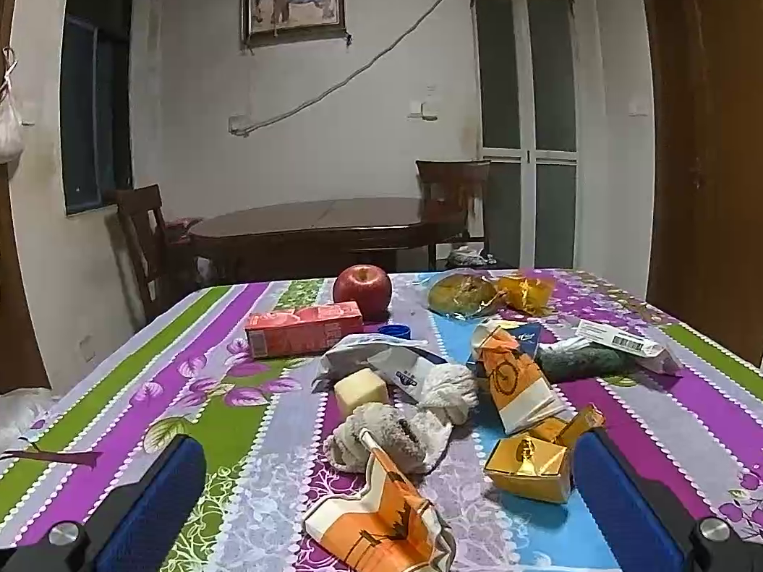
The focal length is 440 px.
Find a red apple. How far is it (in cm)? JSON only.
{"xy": [363, 286], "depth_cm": 57.4}
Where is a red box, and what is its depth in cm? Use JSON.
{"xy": [305, 330], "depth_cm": 48.4}
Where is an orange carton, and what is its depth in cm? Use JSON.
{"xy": [515, 384], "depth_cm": 30.9}
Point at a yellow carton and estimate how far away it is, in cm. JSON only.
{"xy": [533, 467], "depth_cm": 23.7}
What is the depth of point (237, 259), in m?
1.397
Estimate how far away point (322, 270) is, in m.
1.480
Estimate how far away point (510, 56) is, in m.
2.299
